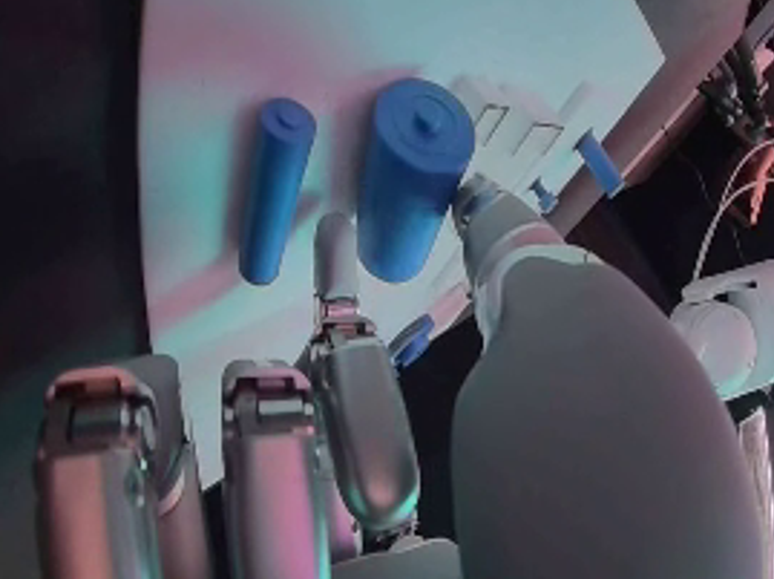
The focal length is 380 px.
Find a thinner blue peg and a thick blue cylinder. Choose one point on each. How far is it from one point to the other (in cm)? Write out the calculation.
Thinner blue peg: at (274, 188), depth ≈ 8.9 cm
Thick blue cylinder: at (412, 174), depth ≈ 10.9 cm
Difference across the image ≈ 3.5 cm
Depth difference = 10.9 − 8.9 = 2.0 cm
Total distance = √(difference across the image² + depth difference²) = √(3.5² + 2.0²) = 4.0 cm
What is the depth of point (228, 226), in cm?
11.3
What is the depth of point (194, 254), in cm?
11.0
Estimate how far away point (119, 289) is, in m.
0.097
